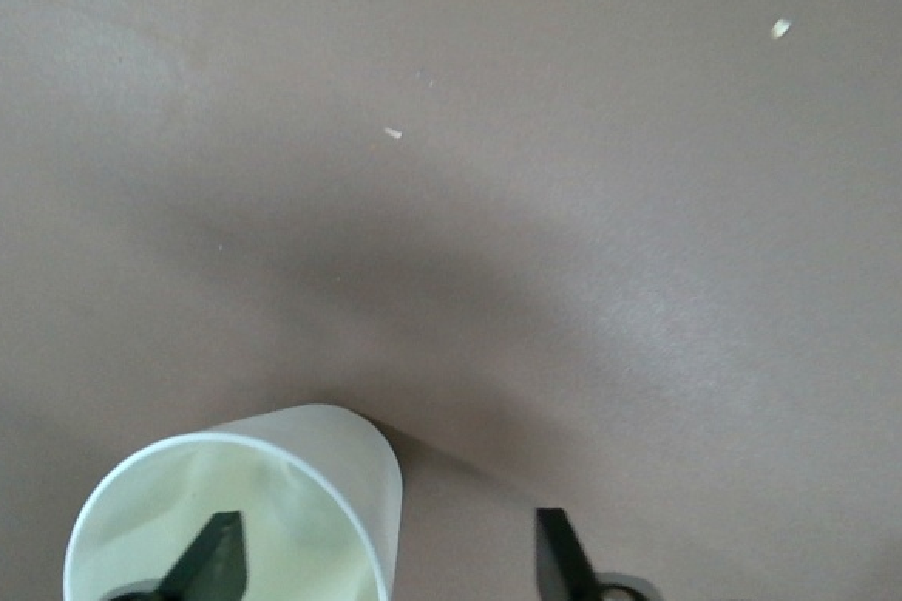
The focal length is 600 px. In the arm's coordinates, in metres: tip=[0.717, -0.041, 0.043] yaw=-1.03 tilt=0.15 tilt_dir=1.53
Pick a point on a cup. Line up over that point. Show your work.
Cup: at (317, 471)
Where the gripper would land: (389, 529)
Error right in the picture: about -0.008 m
Error up in the picture: about 0.027 m
Picture right, in the arm's axes = (cos(yaw), sin(yaw)) = (cos(-1.03), sin(-1.03)) = (0.515, -0.857)
Picture up, in the arm's axes = (-sin(yaw), cos(yaw)) = (0.857, 0.515)
Move = error right * picture right + error up * picture up = -0.008 * (0.515, -0.857) + 0.027 * (0.857, 0.515) = (0.019, 0.021) m
Target = tip + move = (0.717, -0.041) + (0.019, 0.021) = (0.736, -0.020) m
Length of the move = sqrt(0.019^2 + 0.021^2) = 0.028 m
Lined up before the move (within 0.02 m)? 0.028 >= 0.02, so no
